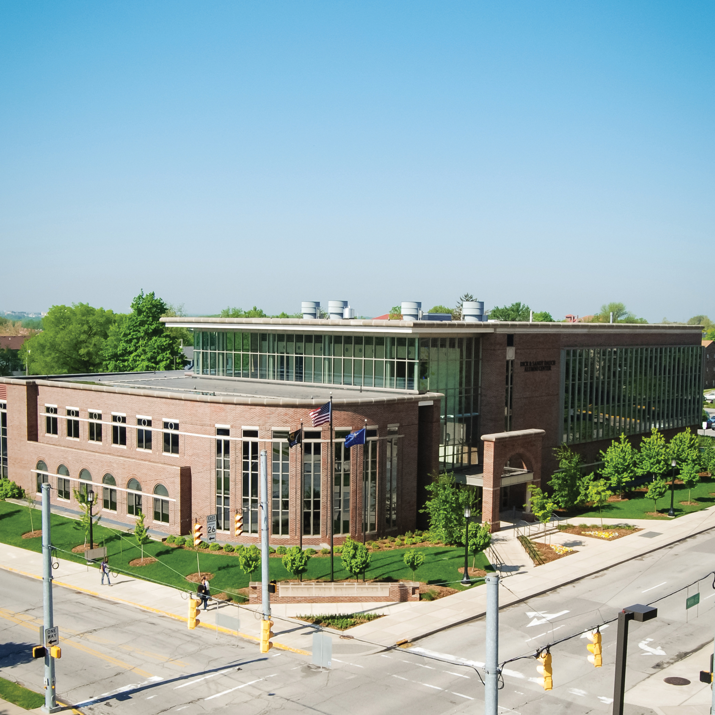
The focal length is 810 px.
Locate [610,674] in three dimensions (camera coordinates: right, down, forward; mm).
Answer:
(8789, 11031, 27984)

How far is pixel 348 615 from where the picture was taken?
3441cm

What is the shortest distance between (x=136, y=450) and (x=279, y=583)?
18863 mm

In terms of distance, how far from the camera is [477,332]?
180 feet

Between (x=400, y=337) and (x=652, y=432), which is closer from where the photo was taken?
(x=400, y=337)

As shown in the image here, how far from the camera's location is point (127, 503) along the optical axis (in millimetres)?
51312

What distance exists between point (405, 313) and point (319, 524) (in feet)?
64.8

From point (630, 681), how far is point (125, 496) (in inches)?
1341

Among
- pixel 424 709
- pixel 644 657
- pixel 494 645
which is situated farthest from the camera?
pixel 644 657

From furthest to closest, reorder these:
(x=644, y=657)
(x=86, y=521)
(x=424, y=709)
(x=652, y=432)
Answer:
(x=652, y=432)
(x=86, y=521)
(x=644, y=657)
(x=424, y=709)

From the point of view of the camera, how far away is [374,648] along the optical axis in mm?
30578

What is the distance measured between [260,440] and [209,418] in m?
3.72

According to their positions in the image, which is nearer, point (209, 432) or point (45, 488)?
point (45, 488)

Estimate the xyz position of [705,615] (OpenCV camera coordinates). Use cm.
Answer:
(1481, 1098, 3431)

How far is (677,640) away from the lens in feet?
103

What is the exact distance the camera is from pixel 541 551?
146ft

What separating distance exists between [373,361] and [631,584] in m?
21.7

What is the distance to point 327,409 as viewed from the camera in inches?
1571

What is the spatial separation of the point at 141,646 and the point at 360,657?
857cm

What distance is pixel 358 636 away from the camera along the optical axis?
3198 centimetres

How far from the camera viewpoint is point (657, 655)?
29.8 metres

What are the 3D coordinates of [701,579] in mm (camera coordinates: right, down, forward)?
(15296, 9881, 35812)

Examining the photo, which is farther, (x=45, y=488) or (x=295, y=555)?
(x=295, y=555)
